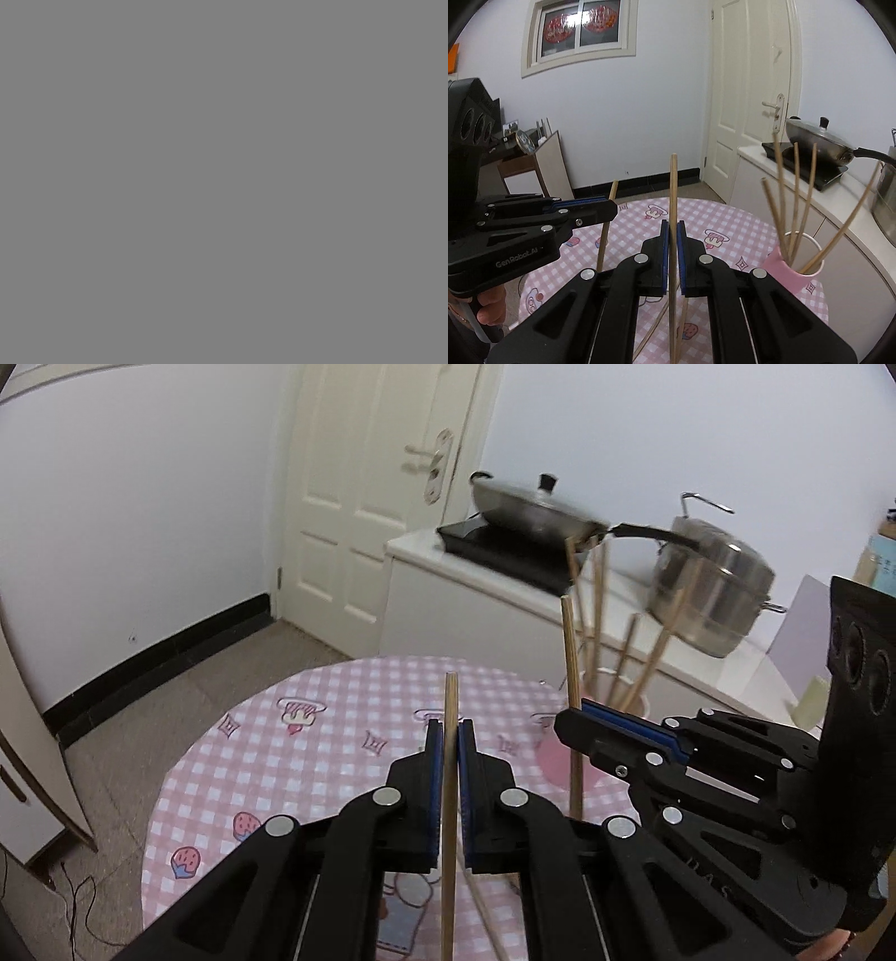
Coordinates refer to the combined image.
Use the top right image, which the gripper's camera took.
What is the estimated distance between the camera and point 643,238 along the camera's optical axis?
1.089 ft

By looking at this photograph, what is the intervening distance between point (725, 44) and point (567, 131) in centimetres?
152.7

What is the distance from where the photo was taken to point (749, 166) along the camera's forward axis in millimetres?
553

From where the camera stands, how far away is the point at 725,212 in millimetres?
398

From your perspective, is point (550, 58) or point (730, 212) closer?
point (730, 212)

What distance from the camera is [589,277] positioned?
61mm

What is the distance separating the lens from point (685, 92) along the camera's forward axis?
1.44 metres

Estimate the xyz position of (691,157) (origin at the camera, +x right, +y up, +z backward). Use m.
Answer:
(0.216, 0.267, -1.803)

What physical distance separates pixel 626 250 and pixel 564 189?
122.4 cm

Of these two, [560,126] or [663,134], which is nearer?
[560,126]

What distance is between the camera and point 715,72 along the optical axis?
1.27 m

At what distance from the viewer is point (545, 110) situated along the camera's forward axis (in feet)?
3.60

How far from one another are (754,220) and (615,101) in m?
1.37

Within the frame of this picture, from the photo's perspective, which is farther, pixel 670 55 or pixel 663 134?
pixel 663 134

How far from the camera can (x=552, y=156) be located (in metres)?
1.02

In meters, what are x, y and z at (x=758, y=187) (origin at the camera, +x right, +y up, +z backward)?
(0.291, -0.016, -0.524)

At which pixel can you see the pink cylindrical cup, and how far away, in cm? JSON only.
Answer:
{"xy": [788, 273], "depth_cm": 14.8}

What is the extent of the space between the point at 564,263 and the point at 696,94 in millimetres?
1617
